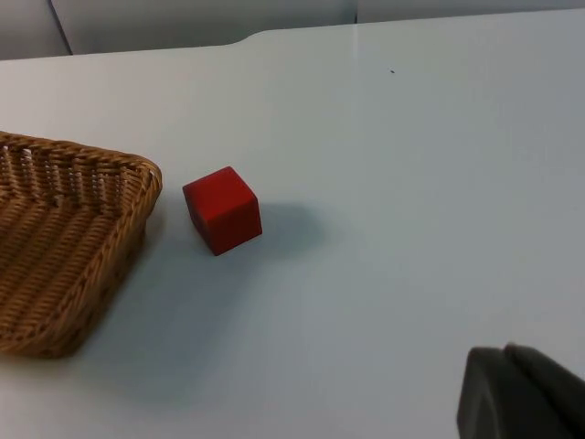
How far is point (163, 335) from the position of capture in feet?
1.481

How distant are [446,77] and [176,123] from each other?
1.048 feet

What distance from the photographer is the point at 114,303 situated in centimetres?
47.6

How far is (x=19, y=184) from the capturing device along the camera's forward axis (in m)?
0.535

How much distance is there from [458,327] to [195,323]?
0.691 ft

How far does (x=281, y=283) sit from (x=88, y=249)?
17.6 centimetres

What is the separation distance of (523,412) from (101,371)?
39.6cm

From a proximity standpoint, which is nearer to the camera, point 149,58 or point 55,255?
point 55,255

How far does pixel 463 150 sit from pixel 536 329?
214mm

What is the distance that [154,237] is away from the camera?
1.717 ft

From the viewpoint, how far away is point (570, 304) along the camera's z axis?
44.7 cm

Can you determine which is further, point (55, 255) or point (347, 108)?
point (347, 108)

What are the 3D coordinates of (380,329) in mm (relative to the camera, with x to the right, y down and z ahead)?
(71, 75, 441)

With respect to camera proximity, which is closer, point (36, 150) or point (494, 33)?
point (36, 150)

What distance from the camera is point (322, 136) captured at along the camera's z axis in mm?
605

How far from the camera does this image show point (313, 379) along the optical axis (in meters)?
0.418

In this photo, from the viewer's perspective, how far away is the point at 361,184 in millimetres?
552

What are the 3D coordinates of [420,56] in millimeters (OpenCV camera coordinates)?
(160, -222, 693)

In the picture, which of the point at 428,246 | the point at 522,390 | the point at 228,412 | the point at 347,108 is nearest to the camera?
the point at 522,390

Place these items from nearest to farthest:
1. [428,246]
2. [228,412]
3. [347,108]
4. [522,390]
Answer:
[522,390]
[228,412]
[428,246]
[347,108]

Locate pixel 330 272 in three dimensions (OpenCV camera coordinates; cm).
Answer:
(3.4, 3.2, 48.3)

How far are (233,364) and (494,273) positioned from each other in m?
0.229

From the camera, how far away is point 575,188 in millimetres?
529
